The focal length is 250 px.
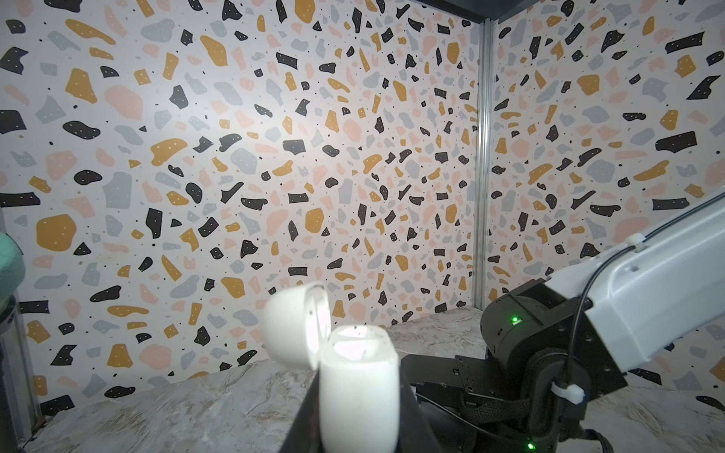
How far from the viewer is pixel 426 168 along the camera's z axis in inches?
33.03

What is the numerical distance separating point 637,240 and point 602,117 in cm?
68.4

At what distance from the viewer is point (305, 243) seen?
27.41 inches

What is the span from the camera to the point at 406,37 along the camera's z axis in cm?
75.5

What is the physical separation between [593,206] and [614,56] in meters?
0.340

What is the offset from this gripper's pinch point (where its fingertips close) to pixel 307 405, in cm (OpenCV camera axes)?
(-1.4, -0.5, -1.9)

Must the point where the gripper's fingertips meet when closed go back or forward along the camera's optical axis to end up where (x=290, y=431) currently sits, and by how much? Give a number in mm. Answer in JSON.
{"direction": "back", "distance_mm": 26}

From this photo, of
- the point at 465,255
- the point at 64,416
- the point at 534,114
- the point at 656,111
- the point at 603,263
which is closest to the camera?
the point at 603,263

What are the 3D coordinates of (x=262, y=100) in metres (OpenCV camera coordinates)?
(-0.227, -0.309, 0.607)

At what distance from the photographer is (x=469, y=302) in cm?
99.8

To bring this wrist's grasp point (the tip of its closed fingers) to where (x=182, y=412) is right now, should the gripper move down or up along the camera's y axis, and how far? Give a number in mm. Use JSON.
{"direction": "down", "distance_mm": 259}

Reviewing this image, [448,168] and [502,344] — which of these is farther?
[448,168]

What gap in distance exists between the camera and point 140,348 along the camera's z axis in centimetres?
55.8

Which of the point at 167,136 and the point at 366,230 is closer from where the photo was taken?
the point at 167,136

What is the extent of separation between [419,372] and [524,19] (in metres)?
1.039

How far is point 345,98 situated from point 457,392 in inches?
27.30

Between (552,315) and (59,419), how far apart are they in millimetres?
806

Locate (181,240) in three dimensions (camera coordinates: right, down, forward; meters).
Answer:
(-0.393, 0.003, 0.570)

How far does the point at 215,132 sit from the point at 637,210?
1.000 m

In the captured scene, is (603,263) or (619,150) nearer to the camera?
(603,263)

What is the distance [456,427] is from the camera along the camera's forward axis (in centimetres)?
19.9

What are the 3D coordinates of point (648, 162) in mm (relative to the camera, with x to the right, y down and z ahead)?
(669, -167, 585)

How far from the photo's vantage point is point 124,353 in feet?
1.791

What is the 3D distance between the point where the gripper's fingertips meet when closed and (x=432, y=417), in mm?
148

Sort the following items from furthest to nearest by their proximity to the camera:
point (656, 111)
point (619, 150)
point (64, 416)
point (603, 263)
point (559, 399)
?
1. point (619, 150)
2. point (656, 111)
3. point (64, 416)
4. point (603, 263)
5. point (559, 399)

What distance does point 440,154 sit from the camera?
0.858 m

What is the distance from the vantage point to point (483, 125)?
0.896 m
